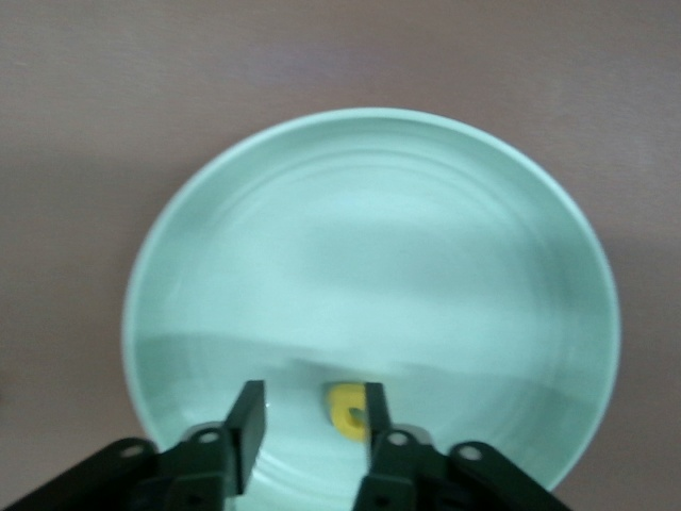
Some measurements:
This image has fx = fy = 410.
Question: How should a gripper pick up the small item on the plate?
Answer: Close the fingers gently around its sides without pressing down on the plate.

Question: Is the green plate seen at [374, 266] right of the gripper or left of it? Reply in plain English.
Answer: I'm going with right.

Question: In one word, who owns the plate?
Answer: Unknown

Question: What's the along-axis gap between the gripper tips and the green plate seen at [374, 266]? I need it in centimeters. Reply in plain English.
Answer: 2.1 cm or so.

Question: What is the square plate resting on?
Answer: The plate is round; it's on a brownish surface.

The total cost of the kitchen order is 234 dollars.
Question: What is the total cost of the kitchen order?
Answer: 234 dollars

